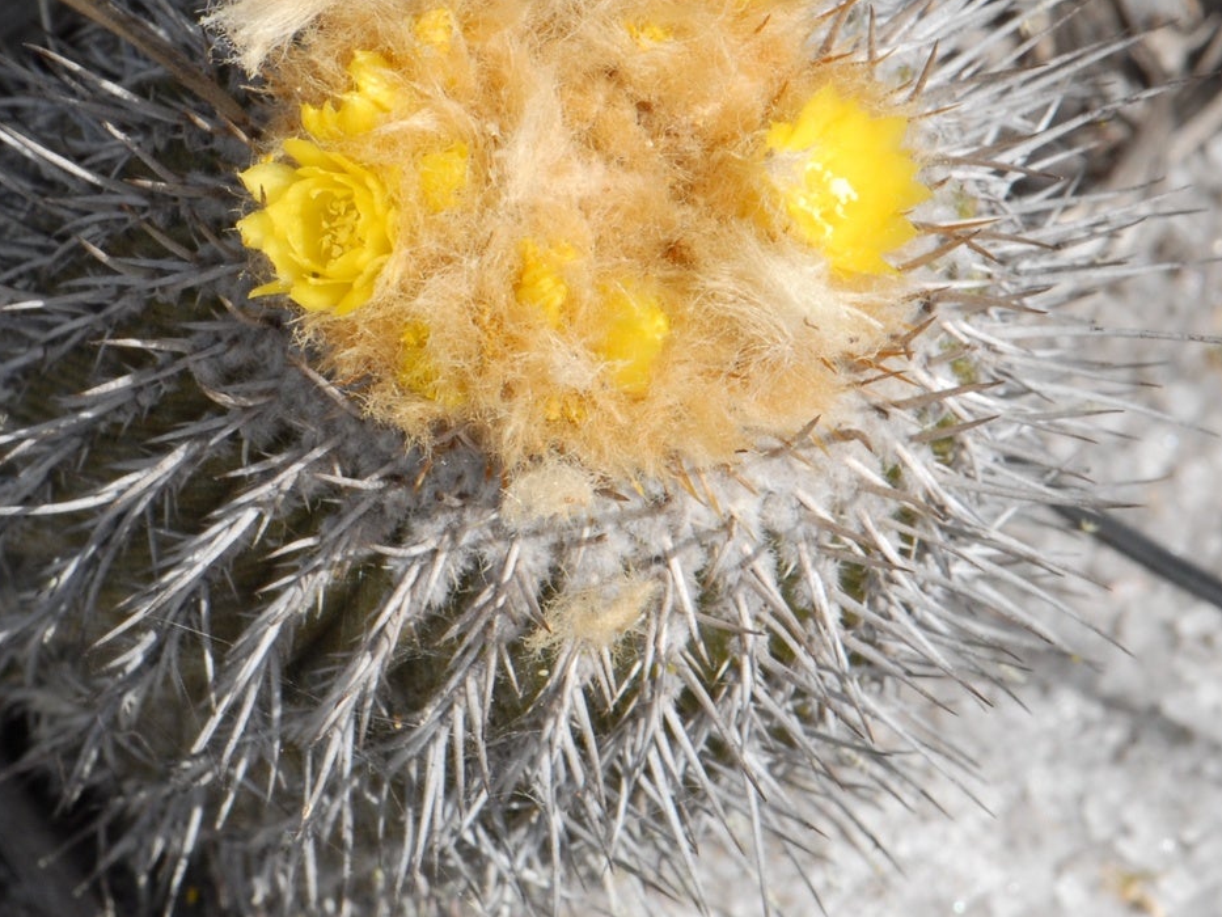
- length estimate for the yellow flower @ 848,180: 0.015 m
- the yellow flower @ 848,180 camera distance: 0.224 m
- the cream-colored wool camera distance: 0.218 m
